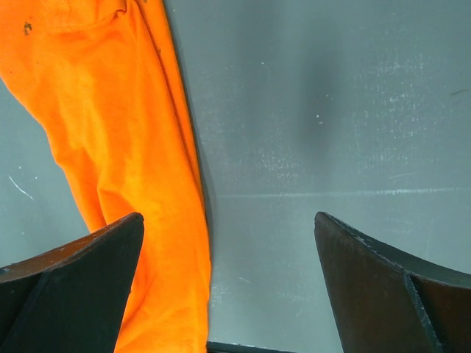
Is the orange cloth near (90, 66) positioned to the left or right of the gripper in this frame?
Left.

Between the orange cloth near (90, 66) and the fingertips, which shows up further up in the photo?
The orange cloth near (90, 66).

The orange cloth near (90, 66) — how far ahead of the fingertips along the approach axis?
Around 0.126 m.

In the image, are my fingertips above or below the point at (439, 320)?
Above.

